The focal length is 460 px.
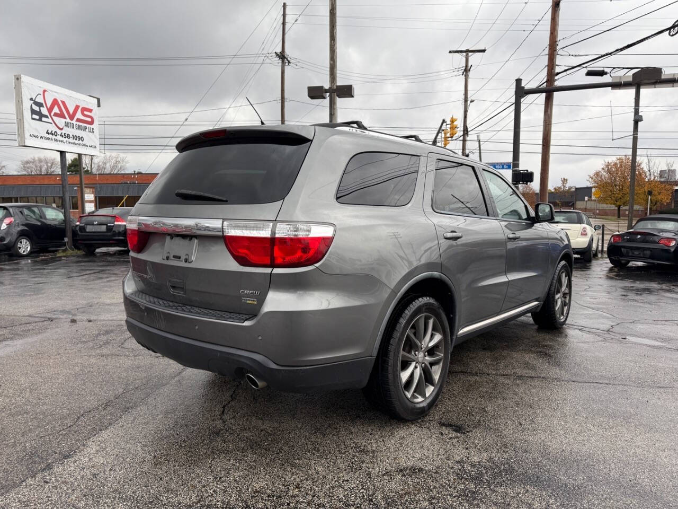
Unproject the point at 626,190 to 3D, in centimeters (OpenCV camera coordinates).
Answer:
(3386, -751, 5406)

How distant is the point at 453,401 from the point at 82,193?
70.3 ft

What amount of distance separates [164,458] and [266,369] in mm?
824

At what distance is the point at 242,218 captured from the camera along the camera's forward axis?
8.04 feet

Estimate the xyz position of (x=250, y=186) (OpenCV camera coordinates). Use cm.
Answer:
(-50, -38, 258)

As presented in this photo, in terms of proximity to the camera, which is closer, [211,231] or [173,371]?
[211,231]

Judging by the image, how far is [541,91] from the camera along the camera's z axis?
1469cm

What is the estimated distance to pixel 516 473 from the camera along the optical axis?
2.44 metres

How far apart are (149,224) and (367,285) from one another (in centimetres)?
146

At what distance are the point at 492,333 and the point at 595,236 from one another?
15.8 m

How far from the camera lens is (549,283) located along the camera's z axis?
513 cm

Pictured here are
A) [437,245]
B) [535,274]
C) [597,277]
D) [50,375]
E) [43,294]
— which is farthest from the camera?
[597,277]

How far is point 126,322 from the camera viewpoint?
3.19 meters

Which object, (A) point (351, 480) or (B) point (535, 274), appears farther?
(B) point (535, 274)

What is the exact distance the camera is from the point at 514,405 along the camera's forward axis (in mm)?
3309

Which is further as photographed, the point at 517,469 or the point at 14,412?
the point at 14,412

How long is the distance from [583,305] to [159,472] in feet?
22.5

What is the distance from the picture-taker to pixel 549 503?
219 centimetres

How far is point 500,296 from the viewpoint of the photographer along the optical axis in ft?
13.2

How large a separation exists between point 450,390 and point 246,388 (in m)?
1.59

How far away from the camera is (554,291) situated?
5234mm

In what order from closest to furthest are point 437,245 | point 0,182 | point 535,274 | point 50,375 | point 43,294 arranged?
1. point 437,245
2. point 50,375
3. point 535,274
4. point 43,294
5. point 0,182

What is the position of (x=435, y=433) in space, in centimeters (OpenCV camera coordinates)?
(61, 112, 289)
